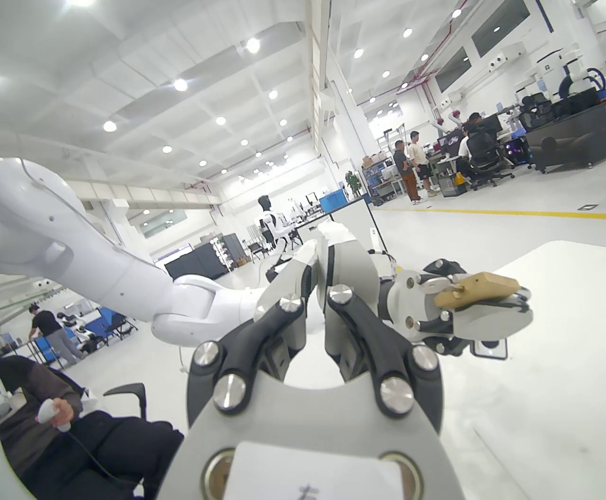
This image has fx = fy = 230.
Give me the depth of the lock near x=478, y=288. Measure in centimeters.
15 cm.
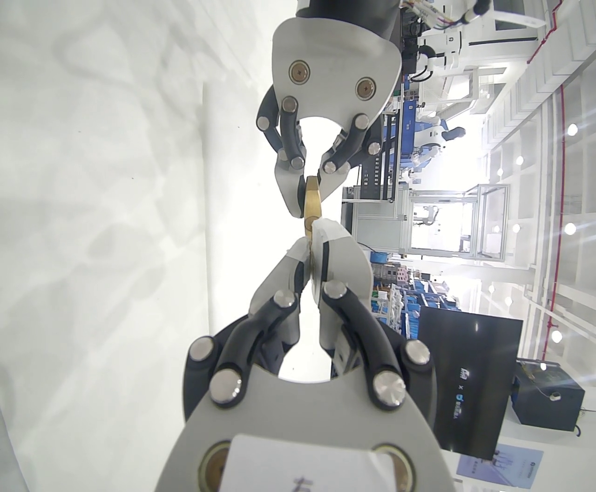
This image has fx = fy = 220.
Give me the depth of the spot at pixel x=196, y=131. Measure in centimeters.
19 cm.
